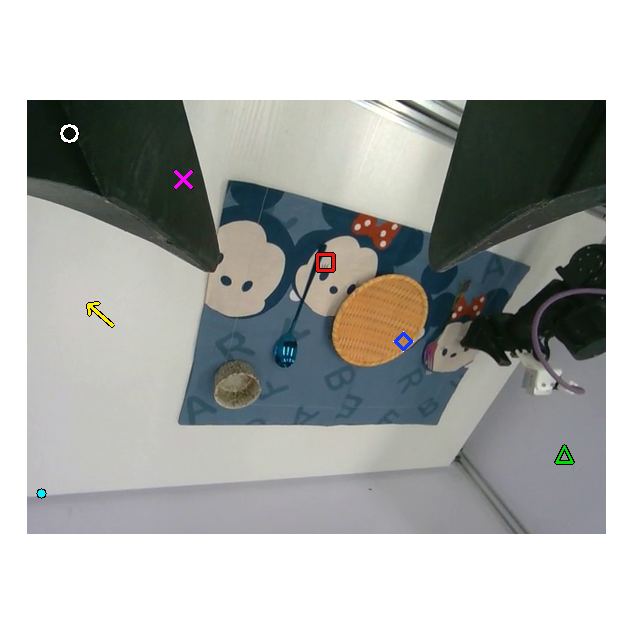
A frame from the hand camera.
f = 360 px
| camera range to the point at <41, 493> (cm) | 57.1 |
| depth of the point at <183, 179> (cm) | 11.2 |
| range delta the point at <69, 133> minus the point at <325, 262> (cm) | -46.5 |
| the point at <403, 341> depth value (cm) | 64.7 |
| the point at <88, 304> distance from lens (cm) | 44.7 |
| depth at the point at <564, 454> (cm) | 78.5 |
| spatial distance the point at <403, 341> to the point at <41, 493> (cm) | 65.7 |
